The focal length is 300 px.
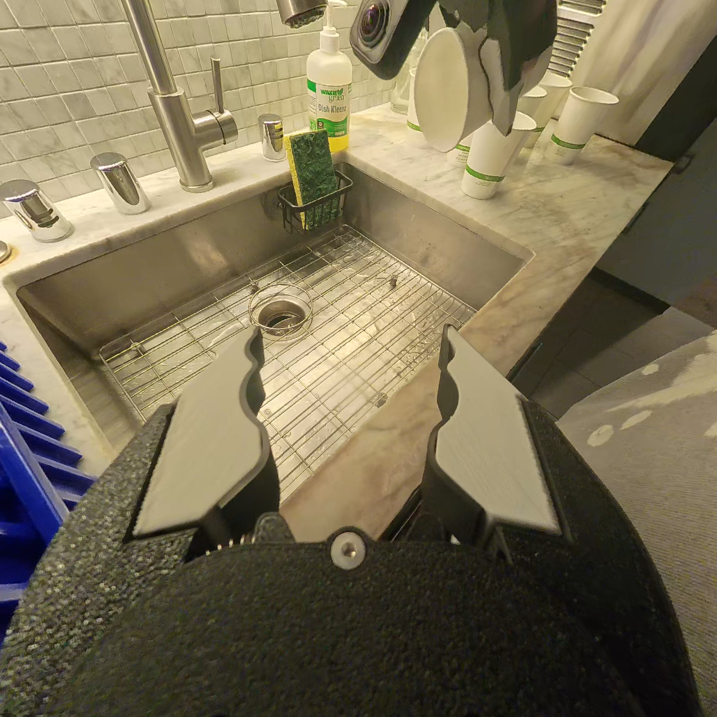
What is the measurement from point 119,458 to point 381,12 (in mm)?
293

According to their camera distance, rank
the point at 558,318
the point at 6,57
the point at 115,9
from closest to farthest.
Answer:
the point at 6,57, the point at 115,9, the point at 558,318

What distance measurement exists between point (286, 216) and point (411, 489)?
532 mm

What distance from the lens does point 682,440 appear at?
184mm

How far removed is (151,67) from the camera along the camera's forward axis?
0.367 meters

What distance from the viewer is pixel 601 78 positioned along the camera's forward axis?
0.698 metres

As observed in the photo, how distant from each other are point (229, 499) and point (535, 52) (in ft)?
1.200

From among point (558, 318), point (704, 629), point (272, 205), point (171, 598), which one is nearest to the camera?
point (171, 598)

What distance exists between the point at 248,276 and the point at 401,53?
1.574ft

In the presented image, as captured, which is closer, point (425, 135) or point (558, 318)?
point (425, 135)

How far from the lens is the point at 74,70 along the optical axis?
0.375 m

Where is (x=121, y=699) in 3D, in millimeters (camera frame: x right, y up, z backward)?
(-29, -42, -37)

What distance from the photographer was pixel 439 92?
0.318 m

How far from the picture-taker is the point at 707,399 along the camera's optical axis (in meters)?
0.189

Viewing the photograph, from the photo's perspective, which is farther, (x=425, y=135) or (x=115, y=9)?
(x=115, y=9)

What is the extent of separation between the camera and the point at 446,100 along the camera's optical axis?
318 mm

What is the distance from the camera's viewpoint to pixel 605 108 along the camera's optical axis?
0.559m

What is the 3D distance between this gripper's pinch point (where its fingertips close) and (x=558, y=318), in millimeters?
1837

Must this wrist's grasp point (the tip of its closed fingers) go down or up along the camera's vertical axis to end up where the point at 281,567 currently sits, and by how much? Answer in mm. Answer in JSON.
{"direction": "down", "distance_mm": 49}

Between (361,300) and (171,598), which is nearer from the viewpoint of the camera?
(171,598)

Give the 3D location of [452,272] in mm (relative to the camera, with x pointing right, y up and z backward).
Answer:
(188, 171, -599)

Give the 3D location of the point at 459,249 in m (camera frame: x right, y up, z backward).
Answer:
(0.186, 0.202, -0.556)

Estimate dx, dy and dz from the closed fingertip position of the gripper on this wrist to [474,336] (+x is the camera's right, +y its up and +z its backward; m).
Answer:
(0.139, 0.012, -0.208)

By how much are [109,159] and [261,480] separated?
0.527m

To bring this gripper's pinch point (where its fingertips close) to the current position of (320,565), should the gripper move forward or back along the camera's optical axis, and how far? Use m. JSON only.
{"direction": "back", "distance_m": 0.103}

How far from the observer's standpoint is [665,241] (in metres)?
1.495

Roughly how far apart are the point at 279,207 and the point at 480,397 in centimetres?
59.0
